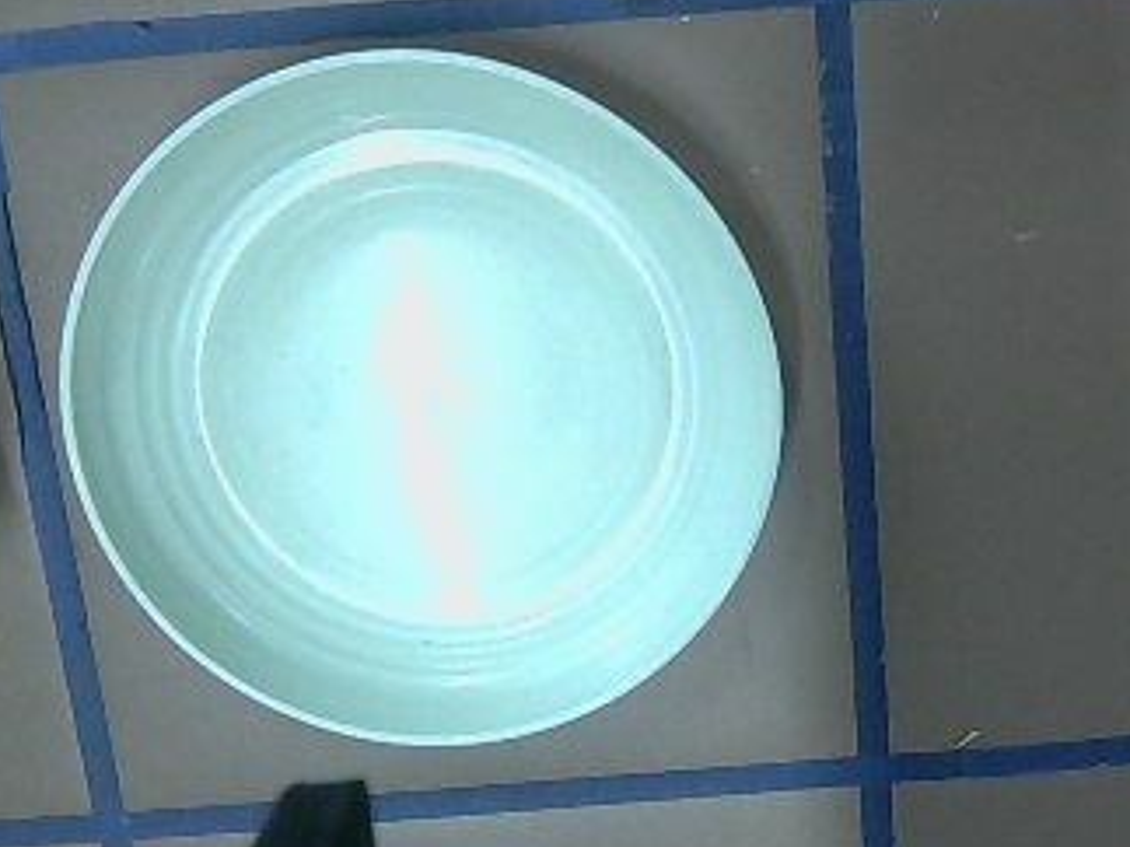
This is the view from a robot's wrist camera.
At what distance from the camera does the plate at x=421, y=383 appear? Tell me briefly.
About 467 millimetres from the camera.
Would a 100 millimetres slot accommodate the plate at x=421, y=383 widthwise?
Nope.
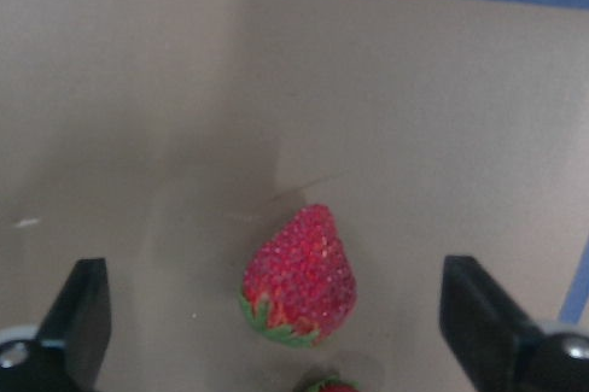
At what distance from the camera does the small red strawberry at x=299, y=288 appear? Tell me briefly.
About 146 millimetres from the camera.
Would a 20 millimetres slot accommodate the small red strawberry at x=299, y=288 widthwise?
Nope.
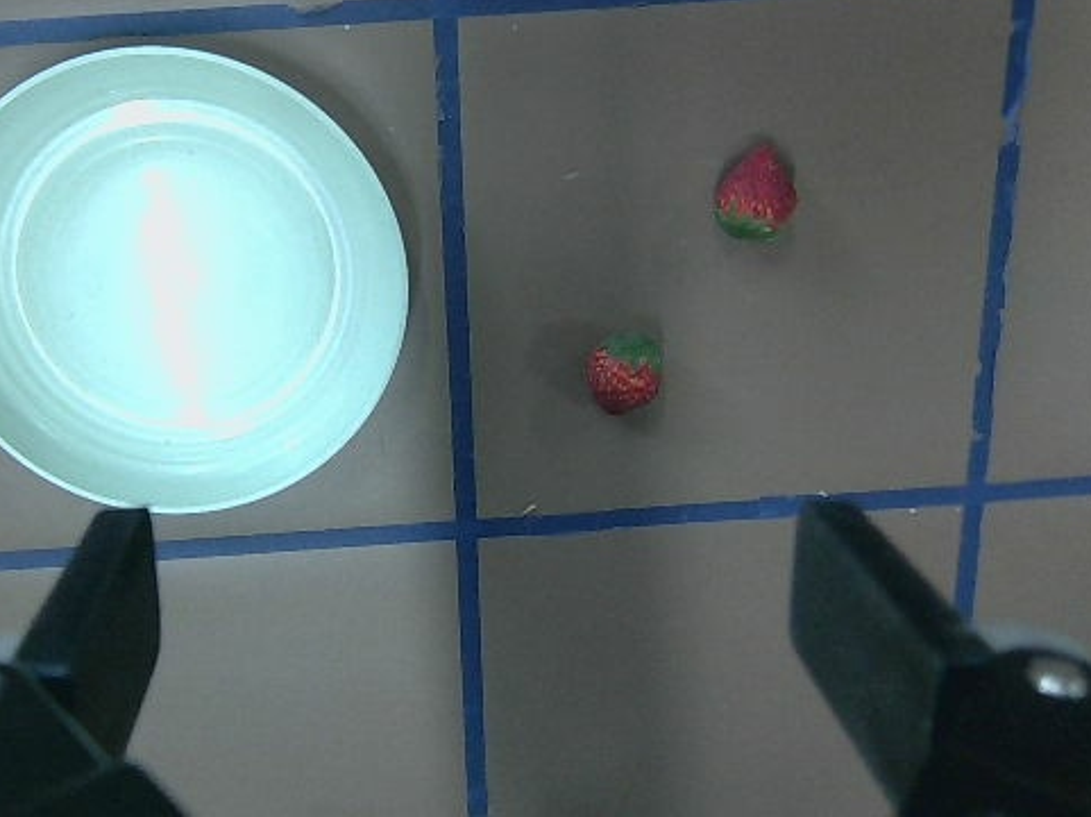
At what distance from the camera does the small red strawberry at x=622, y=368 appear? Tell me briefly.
About 449 millimetres from the camera.
